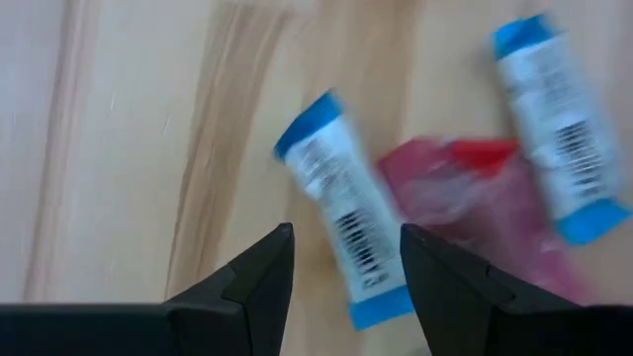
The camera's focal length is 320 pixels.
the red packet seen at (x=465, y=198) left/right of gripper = right
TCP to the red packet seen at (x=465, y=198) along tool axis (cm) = 2.9
